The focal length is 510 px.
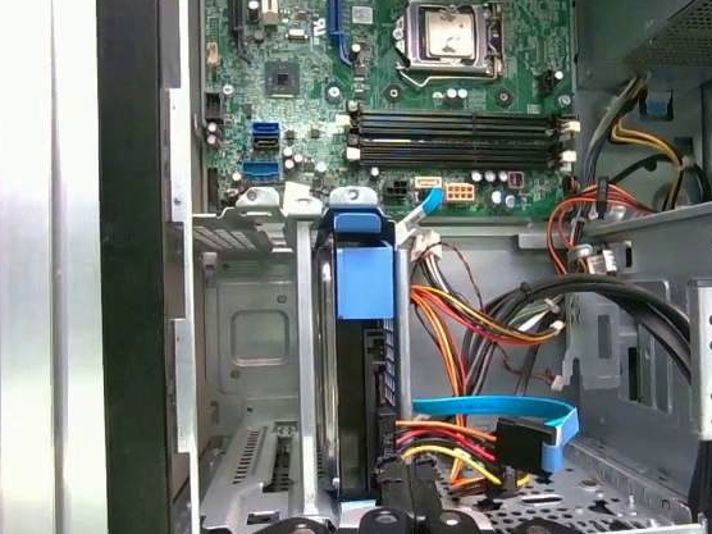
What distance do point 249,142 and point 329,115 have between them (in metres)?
0.06

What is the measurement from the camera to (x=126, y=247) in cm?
16.4

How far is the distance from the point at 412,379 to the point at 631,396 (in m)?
0.14

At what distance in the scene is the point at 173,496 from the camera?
6.51 inches

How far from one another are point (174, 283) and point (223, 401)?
18.2 centimetres

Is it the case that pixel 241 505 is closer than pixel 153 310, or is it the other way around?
pixel 153 310

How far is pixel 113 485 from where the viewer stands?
159mm

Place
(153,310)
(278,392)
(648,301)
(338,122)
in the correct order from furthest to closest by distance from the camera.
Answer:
(278,392) > (338,122) > (648,301) > (153,310)

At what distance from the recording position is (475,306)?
353 mm

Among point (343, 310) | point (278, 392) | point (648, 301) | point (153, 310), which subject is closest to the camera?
point (153, 310)

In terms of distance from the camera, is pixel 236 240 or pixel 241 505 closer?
pixel 241 505

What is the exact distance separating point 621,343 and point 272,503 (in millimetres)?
227

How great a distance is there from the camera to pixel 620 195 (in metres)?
0.31

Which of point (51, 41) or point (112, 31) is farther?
point (51, 41)

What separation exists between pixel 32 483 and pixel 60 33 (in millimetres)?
292

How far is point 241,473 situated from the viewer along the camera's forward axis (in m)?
0.24

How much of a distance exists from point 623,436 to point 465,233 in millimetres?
162

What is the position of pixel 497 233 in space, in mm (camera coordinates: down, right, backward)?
(-23, 99, -354)

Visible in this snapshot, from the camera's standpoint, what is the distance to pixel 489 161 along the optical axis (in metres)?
0.34

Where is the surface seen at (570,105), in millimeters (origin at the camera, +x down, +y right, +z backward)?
(-113, 150, -353)

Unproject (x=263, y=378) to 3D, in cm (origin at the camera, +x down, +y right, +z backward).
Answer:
(7.4, -6.2, -33.7)

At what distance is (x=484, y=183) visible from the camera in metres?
0.34

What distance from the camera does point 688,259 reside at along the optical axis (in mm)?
248
